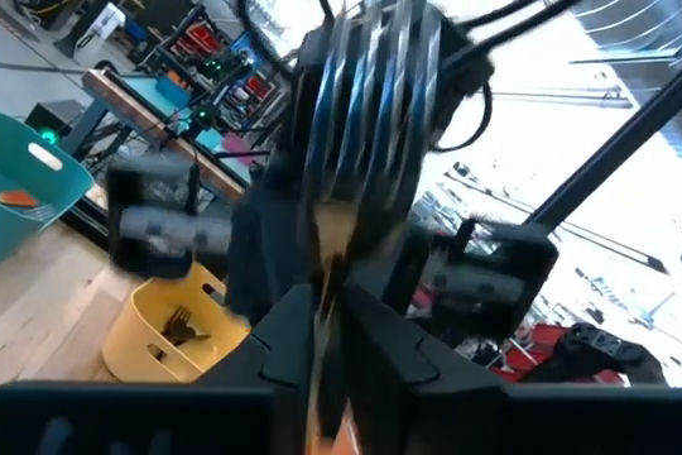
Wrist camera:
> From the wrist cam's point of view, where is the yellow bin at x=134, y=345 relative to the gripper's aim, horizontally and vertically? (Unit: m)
0.169 metres left / 0.190 metres down.
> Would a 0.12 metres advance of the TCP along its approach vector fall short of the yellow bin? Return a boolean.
True
